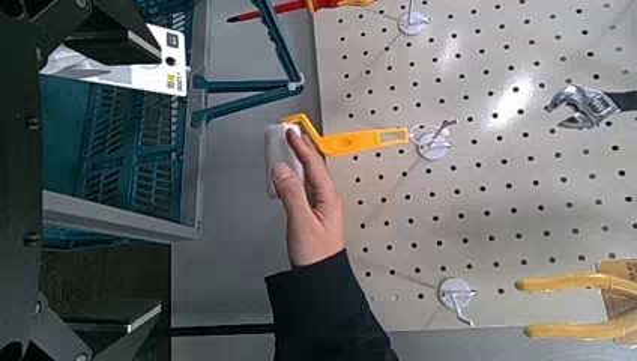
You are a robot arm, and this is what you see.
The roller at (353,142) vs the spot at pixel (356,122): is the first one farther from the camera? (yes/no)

No.

